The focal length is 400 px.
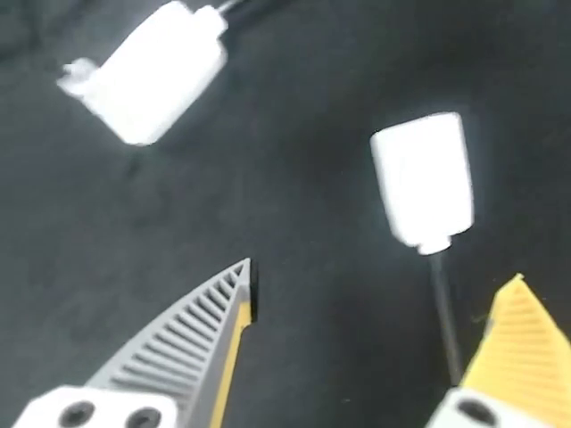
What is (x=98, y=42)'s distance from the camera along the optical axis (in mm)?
171

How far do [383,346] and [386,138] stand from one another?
97mm

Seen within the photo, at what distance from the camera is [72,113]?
0.571ft

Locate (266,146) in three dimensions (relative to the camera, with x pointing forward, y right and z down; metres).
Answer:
(0.179, -0.004, -0.027)

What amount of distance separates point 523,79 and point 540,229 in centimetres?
6.8

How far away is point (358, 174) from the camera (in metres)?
0.182

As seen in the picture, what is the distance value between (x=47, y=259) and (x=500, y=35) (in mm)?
221

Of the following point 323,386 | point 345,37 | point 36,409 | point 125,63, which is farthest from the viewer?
point 323,386

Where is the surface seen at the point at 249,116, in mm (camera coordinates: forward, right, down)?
(177, -12, -40)

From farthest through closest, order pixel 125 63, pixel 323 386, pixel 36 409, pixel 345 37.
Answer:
1. pixel 323 386
2. pixel 345 37
3. pixel 125 63
4. pixel 36 409

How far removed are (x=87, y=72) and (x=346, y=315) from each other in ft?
0.512

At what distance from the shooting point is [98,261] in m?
0.183

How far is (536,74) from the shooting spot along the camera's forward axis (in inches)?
6.99

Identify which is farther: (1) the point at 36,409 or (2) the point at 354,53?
(2) the point at 354,53

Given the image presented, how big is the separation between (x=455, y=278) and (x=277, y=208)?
0.089m

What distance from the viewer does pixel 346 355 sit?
0.632ft

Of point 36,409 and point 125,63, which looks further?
point 125,63

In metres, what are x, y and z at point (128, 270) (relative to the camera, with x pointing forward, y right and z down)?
(0.184, -0.067, 0.028)

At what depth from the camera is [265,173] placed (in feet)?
0.591

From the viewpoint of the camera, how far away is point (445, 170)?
167mm

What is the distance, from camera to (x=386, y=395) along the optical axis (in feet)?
0.643

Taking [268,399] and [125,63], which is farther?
[268,399]

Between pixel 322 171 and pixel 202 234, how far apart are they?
6.1cm
